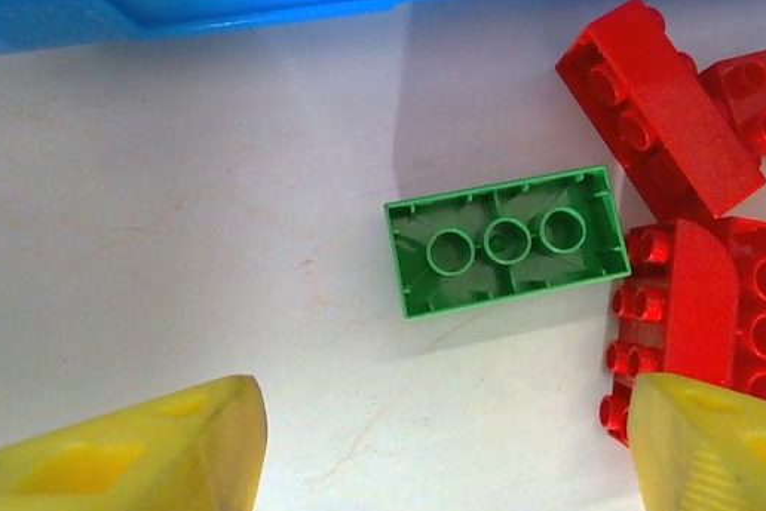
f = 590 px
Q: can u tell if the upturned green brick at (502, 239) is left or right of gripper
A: right
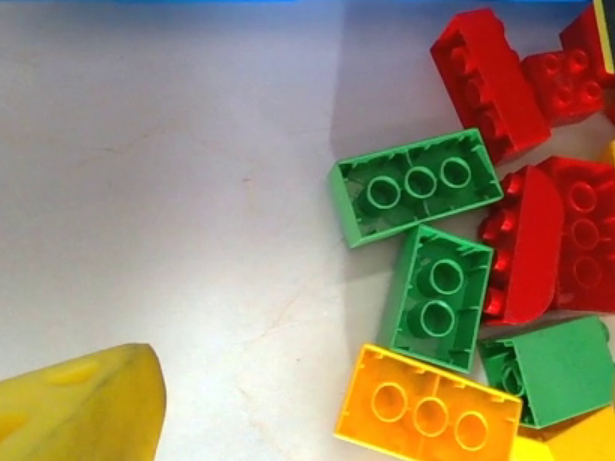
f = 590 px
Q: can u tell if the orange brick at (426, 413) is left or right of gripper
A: right
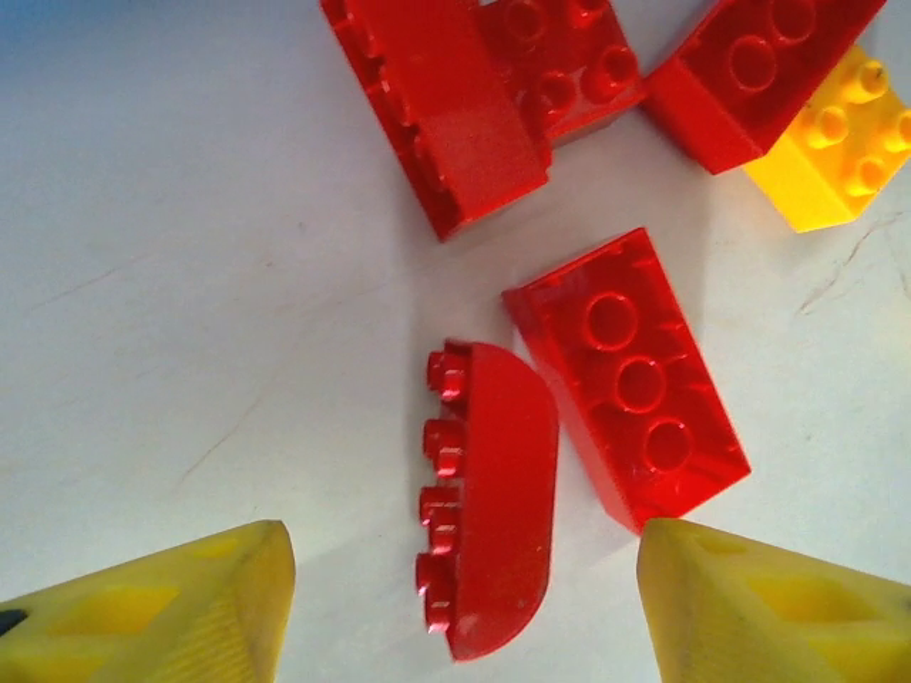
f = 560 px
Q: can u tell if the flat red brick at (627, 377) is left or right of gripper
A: right
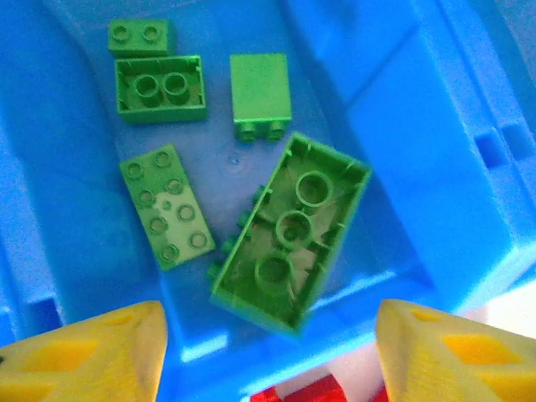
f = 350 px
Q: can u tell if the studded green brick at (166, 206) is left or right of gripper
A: left
